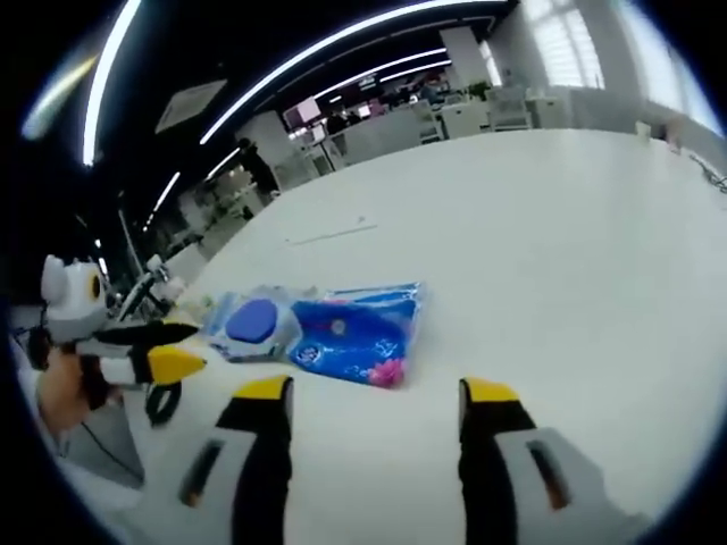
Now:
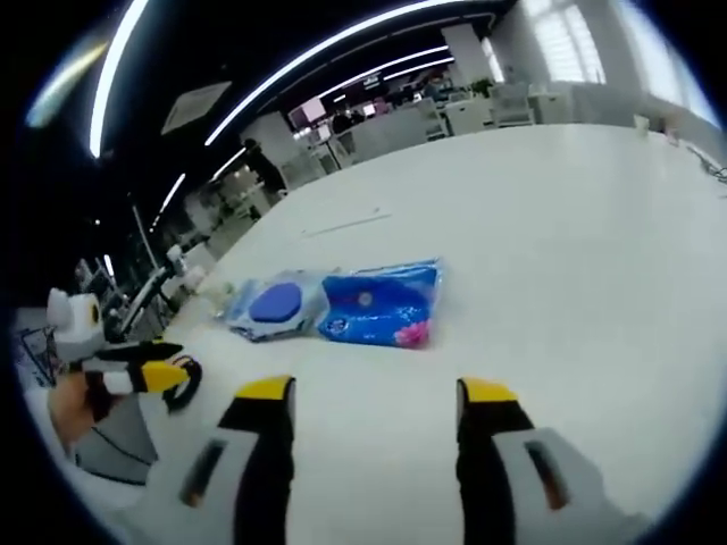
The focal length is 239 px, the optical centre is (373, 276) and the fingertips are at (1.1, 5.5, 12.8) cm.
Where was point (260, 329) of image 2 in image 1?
[236, 349]
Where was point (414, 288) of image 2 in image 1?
[390, 320]
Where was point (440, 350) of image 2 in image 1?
[416, 388]
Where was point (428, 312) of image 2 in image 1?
[404, 349]
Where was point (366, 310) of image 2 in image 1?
[339, 339]
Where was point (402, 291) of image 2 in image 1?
[378, 322]
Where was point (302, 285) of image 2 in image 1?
[278, 303]
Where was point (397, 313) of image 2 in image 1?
[371, 346]
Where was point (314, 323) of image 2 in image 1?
[285, 349]
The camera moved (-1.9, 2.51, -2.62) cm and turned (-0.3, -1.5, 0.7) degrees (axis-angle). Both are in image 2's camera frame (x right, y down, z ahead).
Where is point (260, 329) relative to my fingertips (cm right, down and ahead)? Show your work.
In image 1: (236, 349)
Lens distortion: too large to triangulate
Depth ~ 31.5 cm
Right of the camera ~ -16.6 cm
Down from the camera ~ 7.8 cm
From the fingertips = (right, down, depth) - fingertips = (-16.6, 7.8, 31.5) - (1.1, 5.5, 12.8) = (-17.7, 2.3, 18.7) cm
Between the fingers? no
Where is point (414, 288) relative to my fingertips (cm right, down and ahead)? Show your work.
In image 1: (390, 320)
Lens distortion: small
Without the rotation = (390, 320) rotated by (0.3, 1.5, -0.7) degrees = (397, 319)
Disparity in y = 319 - 288 = 31 px
Pixels from centre = 319 - 276 = 43 px
Depth = (focal length * move down - pixels from centre * move ahead) / disparity = (239 * 2.51 - 43 * (-2.62)) / 31 = (599.89 - (-112.66)) / 31 = 712.55 / 31 = 23.0 cm
Right of the camera = (x - centre x) * depth / focal length = (414 - 373) * 23.0 / 239 = 3.9 cm
Down from the camera = (y - centre y) * depth / focal length = (288 - 276) * 23.0 / 239 = 1.2 cm
From the fingertips = (right, down, depth) - fingertips = (3.9, 1.2, 23.0) - (1.1, 5.5, 12.8) = (2.8, -4.3, 10.2) cm
Between the fingers? no
